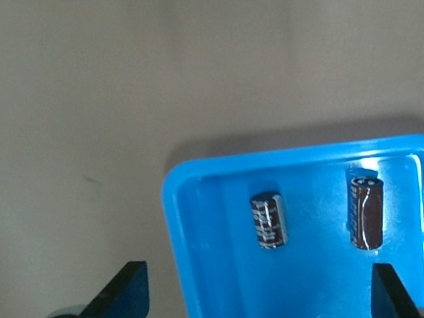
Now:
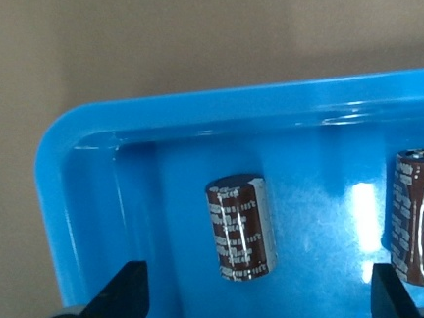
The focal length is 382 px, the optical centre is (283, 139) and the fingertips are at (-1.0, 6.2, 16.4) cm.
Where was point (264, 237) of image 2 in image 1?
[281, 226]
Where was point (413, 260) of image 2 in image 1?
[359, 236]
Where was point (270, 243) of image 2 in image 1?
[284, 229]
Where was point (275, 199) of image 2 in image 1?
[286, 204]
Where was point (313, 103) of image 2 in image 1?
[305, 159]
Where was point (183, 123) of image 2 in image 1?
[237, 170]
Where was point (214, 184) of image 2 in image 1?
[253, 198]
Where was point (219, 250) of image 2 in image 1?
[257, 233]
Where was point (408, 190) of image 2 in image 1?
[355, 201]
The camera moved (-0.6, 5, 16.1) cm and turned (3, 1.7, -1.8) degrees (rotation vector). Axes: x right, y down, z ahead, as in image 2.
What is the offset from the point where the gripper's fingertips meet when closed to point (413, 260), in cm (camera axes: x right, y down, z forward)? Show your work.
In image 1: (359, 236)
Lens distortion: small
Without the rotation = (359, 236) rotated by (-3, -1.7, 1.8) degrees = (345, 259)
Shift in x = 345 − 413 = -68 px
Pixels from centre = 345 − 283 = 62 px
Depth = (focal length × move right − pixels from centre × move ahead) ÷ shift = (382 × (-0.6) − 62 × 16.1) ÷ (-68) = (-229.2 − 998.2) ÷ (-68) = -1227.4 ÷ (-68) = 18.1 cm
Right of the camera = (x − centre x) × depth ÷ focal length = (413 − 283) × 18.1 ÷ 382 = 6.2 cm
Down from the camera = (y − centre y) × depth ÷ focal length = (260 − 139) × 18.1 ÷ 382 = 5.7 cm
From the fingertips = (right, down, depth) − fingertips = (6.2, 5.7, 18.1) − (-1.0, 6.2, 16.4) = (7.2, -0.5, 1.7) cm
Between the fingers? no
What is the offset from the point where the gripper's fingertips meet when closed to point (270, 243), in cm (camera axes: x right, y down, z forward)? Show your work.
In image 1: (284, 229)
Lens distortion: small
Without the rotation = (284, 229) rotated by (-3, -1.7, 1.8) degrees = (269, 250)
Shift in y = 250 − 243 = 7 px, too small to triangulate
Estimated depth ≈ 18.8 cm
Right of the camera = (x − centre x) × depth ÷ focal length = (270 − 283) × 18.8 ÷ 382 = -0.6 cm
Down from the camera = (y − centre y) × depth ÷ focal length = (243 − 139) × 18.8 ÷ 382 = 5.1 cm
From the fingertips = (right, down, depth) − fingertips = (-0.6, 5.1, 18.8) − (-1.0, 6.2, 16.4) = (0.4, -1.1, 2.4) cm
Between the fingers? no
